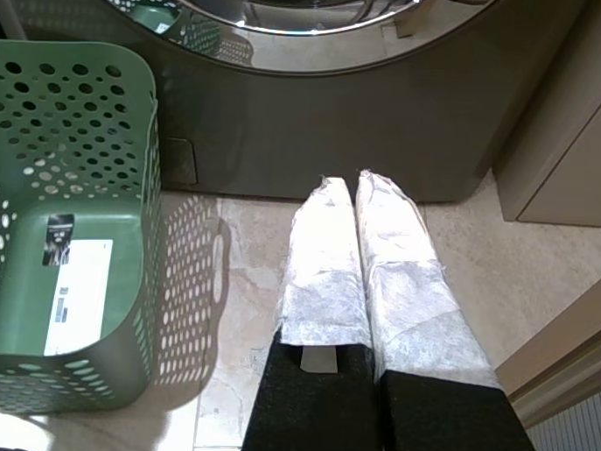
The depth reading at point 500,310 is 85.3 cm.
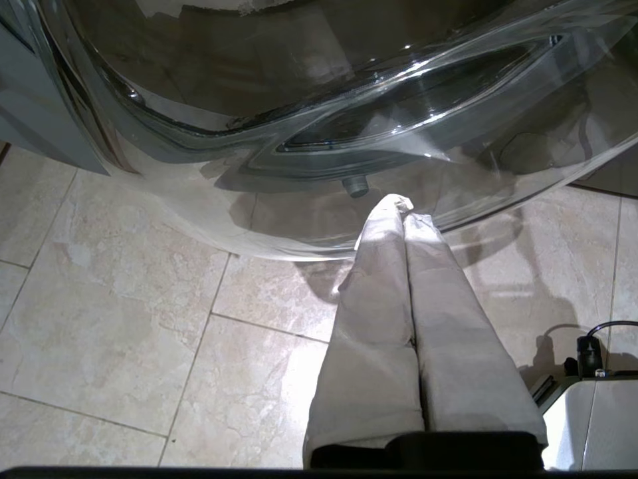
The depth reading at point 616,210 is 73.7 cm.
